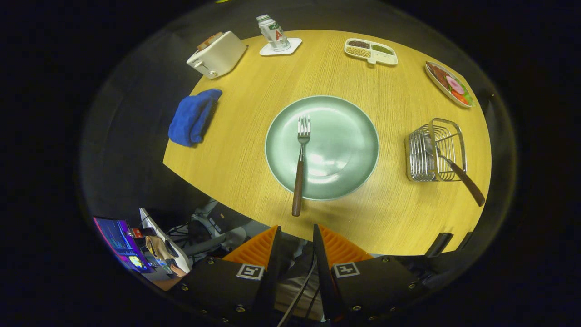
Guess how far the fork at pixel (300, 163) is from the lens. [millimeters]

257 millimeters

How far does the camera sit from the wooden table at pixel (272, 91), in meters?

0.325 meters

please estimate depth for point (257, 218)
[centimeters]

30.3 centimeters

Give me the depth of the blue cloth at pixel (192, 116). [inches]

11.8 inches

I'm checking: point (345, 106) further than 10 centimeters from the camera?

Yep

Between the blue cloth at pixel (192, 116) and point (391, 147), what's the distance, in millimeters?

468 millimeters

